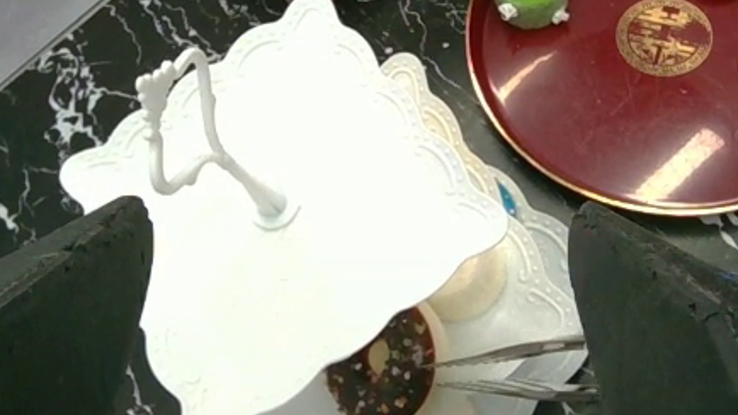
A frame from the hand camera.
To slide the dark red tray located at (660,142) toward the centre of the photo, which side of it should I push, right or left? right
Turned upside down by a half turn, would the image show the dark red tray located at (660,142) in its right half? no
